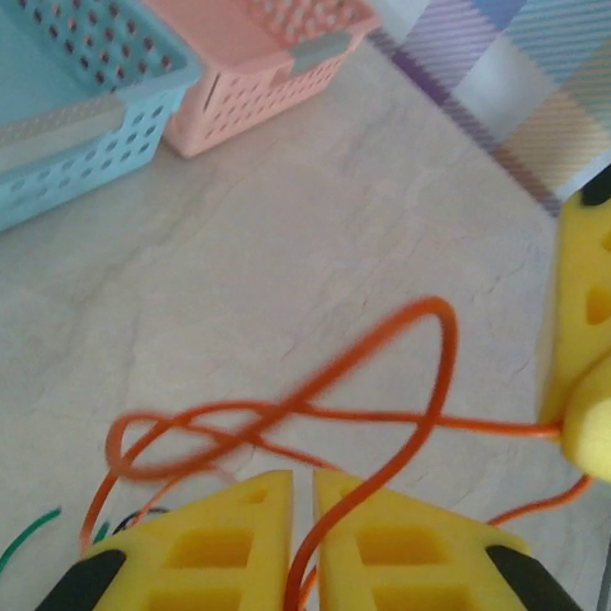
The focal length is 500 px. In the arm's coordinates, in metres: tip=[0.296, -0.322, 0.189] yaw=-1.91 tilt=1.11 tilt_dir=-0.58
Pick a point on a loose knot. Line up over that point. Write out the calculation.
Loose knot: at (218, 429)
Where the gripper would land: (136, 582)
Offset right in the image ≈ 0.030 m
Offset up in the image ≈ 0.073 m
Image right, in the arm's axes = (cos(yaw), sin(yaw)) = (cos(-1.91), sin(-1.91)) = (-0.333, -0.943)
Image up, in the arm's axes = (-sin(yaw), cos(yaw)) = (0.943, -0.333)
Move = offset right × image right + offset up × image up = 0.030 × (-0.333, -0.943) + 0.073 × (0.943, -0.333) = (0.059, -0.053) m
Goal = tip + move = (0.296, -0.322) + (0.059, -0.053) = (0.355, -0.375) m
Distance to move = √(0.059² + (-0.053)²) = 0.079 m
Lined up before the move (within 0.02 m)? 0.079 ≥ 0.02, so no
